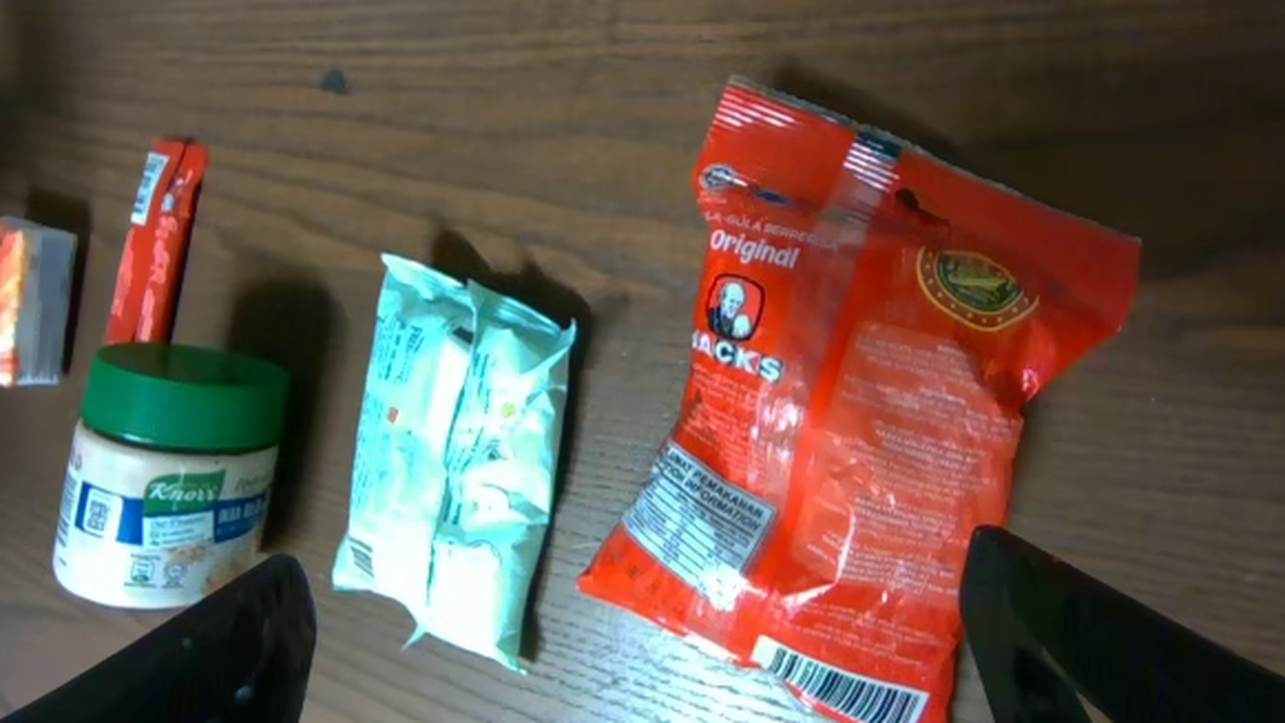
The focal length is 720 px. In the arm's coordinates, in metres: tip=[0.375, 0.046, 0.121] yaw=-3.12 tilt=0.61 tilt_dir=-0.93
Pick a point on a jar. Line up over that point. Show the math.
Jar: at (164, 478)
Going straight down, the gripper lands at: (760, 501)
Error right in the picture ≈ -0.197 m
Error up in the picture ≈ -0.003 m
Picture right, in the arm's axes = (cos(yaw), sin(yaw)) = (cos(-3.12), sin(-3.12)) = (-1.000, -0.022)
Picture up, in the arm's axes = (-sin(yaw), cos(yaw)) = (0.022, -1.000)
Move = error right × picture right + error up × picture up = -0.197 × (-1.000, -0.022) + (-0.003) × (0.022, -1.000) = (0.197, 0.007) m
New position = tip + move = (0.375, 0.046) + (0.197, 0.007) = (0.572, 0.053) m
Distance to move = √(0.197² + 0.007²) = 0.197 m
Lined up already (within 0.02 m)? 0.197 ≥ 0.02, so no
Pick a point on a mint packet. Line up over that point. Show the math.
Mint packet: at (467, 456)
Going straight down, the gripper lands at: (760, 501)
Error right in the picture ≈ -0.099 m
Error up in the picture ≈ 0.006 m
Picture right, in the arm's axes = (cos(yaw), sin(yaw)) = (cos(-3.12), sin(-3.12)) = (-1.000, -0.022)
Picture up, in the arm's axes = (-sin(yaw), cos(yaw)) = (0.022, -1.000)
Move = error right × picture right + error up × picture up = -0.099 × (-1.000, -0.022) + 0.006 × (0.022, -1.000) = (0.099, -0.004) m
New position = tip + move = (0.375, 0.046) + (0.099, -0.004) = (0.474, 0.042) m
Distance to move = √(0.099² + (-0.004)²) = 0.099 m
Lined up already (within 0.02 m)? 0.099 ≥ 0.02, so no
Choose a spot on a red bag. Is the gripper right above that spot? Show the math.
Red bag: at (870, 434)
Going straight down, the gripper lands at: (760, 501)
Error right in the picture ≈ 0.026 m
Error up in the picture ≈ 0.018 m
Picture right, in the arm's axes = (cos(yaw), sin(yaw)) = (cos(-3.12), sin(-3.12)) = (-1.000, -0.022)
Picture up, in the arm's axes = (-sin(yaw), cos(yaw)) = (0.022, -1.000)
Move = error right × picture right + error up × picture up = 0.026 × (-1.000, -0.022) + 0.018 × (0.022, -1.000) = (-0.026, -0.019) m
New position = tip + move = (0.375, 0.046) + (-0.026, -0.019) = (0.349, 0.027) m
Distance to move = √((-0.026)² + (-0.019)²) = 0.032 m
Lined up (within 0.02 m)? 0.032 ≥ 0.02, so no
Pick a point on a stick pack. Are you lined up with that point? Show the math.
Stick pack: at (151, 237)
Going straight down, the gripper lands at: (760, 501)
Error right in the picture ≈ -0.280 m
Error up in the picture ≈ 0.094 m
Picture right, in the arm's axes = (cos(yaw), sin(yaw)) = (cos(-3.12), sin(-3.12)) = (-1.000, -0.022)
Picture up, in the arm's axes = (-sin(yaw), cos(yaw)) = (0.022, -1.000)
Move = error right × picture right + error up × picture up = -0.280 × (-1.000, -0.022) + 0.094 × (0.022, -1.000) = (0.282, -0.088) m
New position = tip + move = (0.375, 0.046) + (0.282, -0.088) = (0.657, -0.042) m
Distance to move = √(0.282² + (-0.088)²) = 0.295 m
Lined up (within 0.02 m)? 0.295 ≥ 0.02, so no
